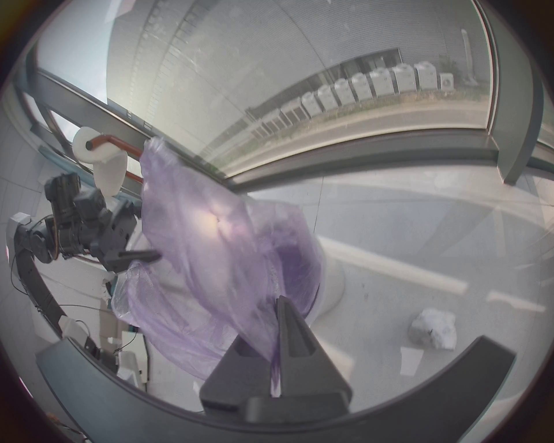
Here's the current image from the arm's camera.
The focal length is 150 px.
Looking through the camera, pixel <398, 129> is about 33.8 centimetres away.
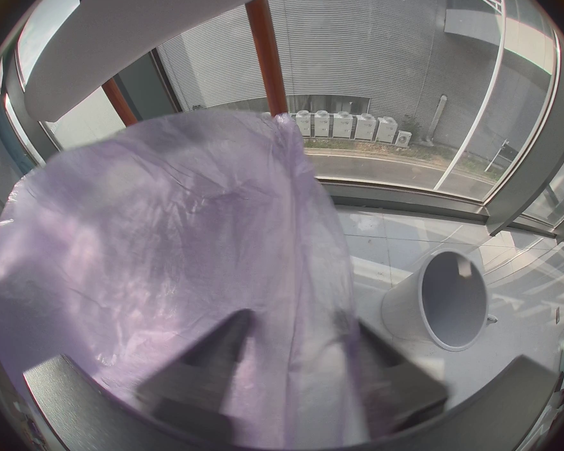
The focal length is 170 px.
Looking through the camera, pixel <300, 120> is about 47.9 centimetres away.
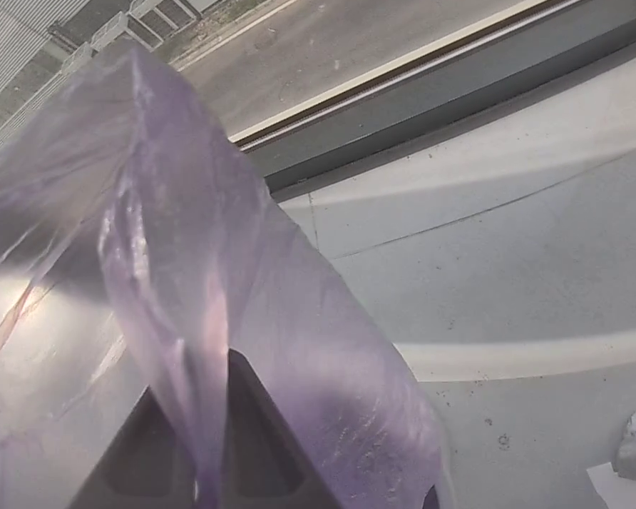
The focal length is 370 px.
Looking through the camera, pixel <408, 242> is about 51.5 centimetres away.
